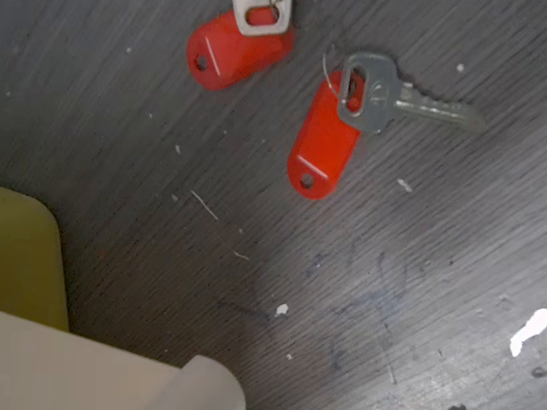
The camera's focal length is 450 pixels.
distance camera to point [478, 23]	14 centimetres.
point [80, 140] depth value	25 centimetres.
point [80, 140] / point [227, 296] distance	10 centimetres.
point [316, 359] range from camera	21 centimetres.
